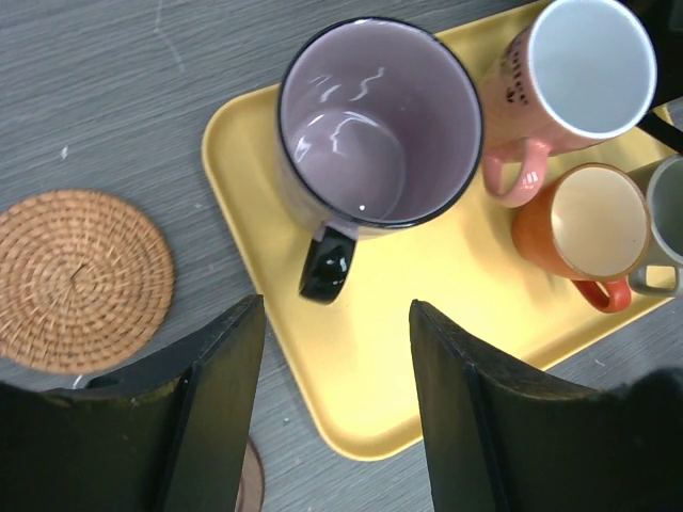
Which way across the photo must the translucent purple mug be dragged so that it reaches the pink cup? Answer right or left. right
Will moving the gripper forward by 0.08m overshoot the translucent purple mug at the fingertips? Reply YES or NO. NO
Say the robot moves its gripper 0.25m forward in the direction it's pointing. Would the fingertips end up short of where they'd be level with the pink cup? Reply YES or NO. NO
